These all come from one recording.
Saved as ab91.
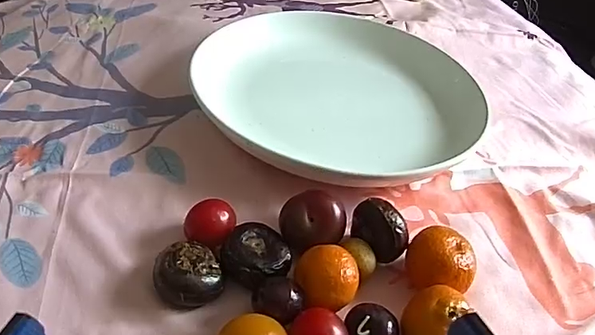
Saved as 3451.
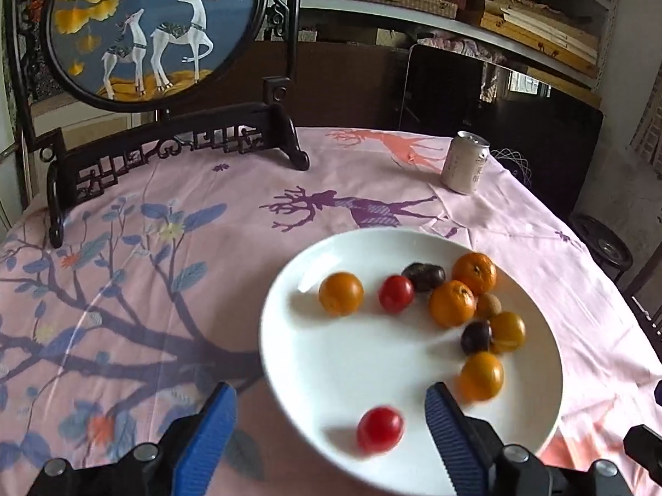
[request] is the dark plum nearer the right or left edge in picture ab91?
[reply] Left
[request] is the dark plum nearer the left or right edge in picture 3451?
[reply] Right
